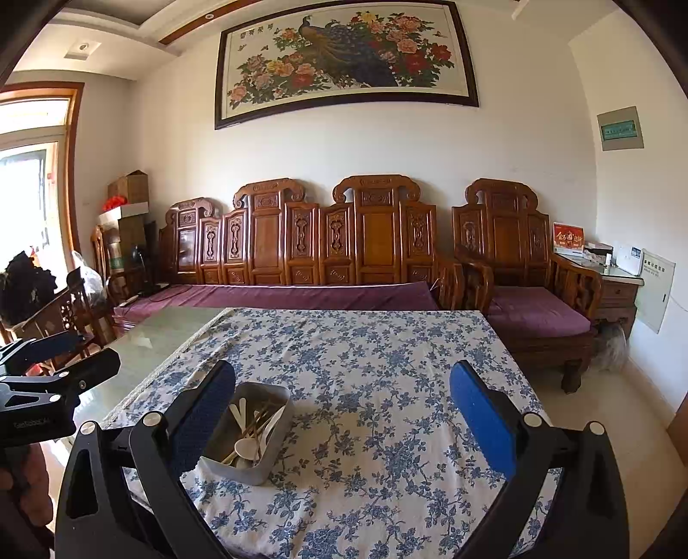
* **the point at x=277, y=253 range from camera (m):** 1.665
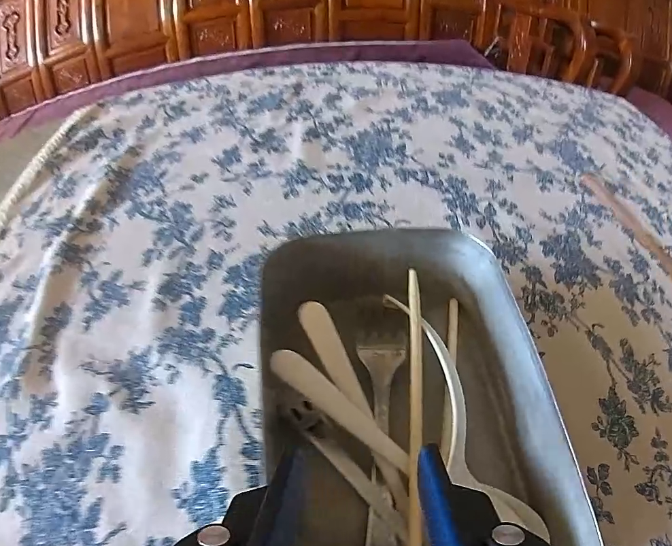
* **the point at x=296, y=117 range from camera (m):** 0.458
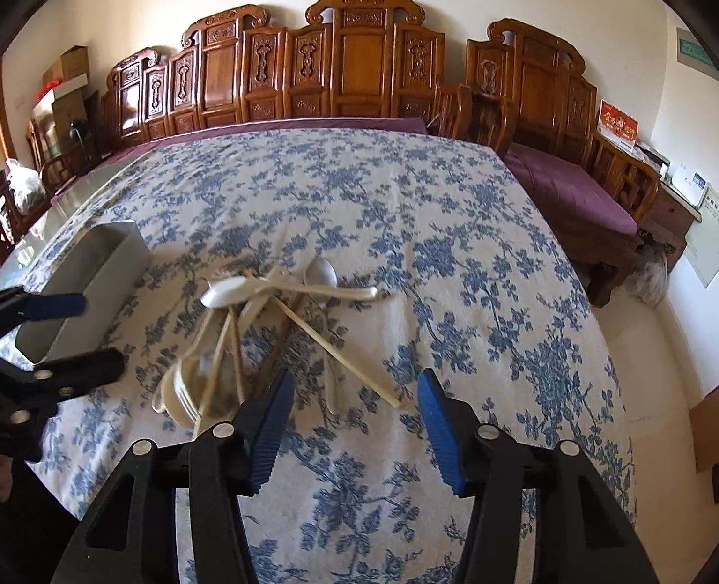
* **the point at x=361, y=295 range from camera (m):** 0.260
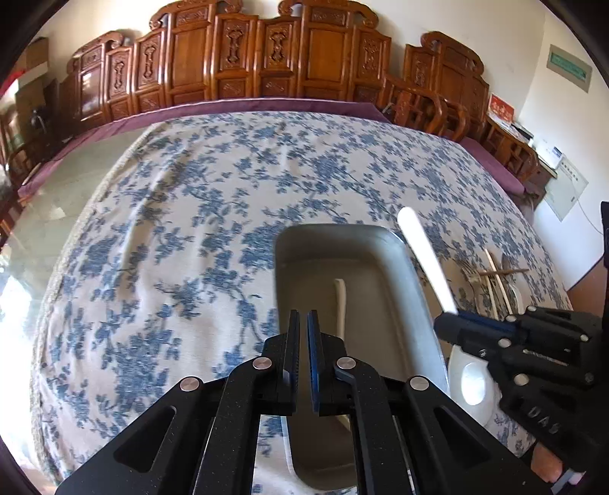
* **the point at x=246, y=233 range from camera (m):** 0.269
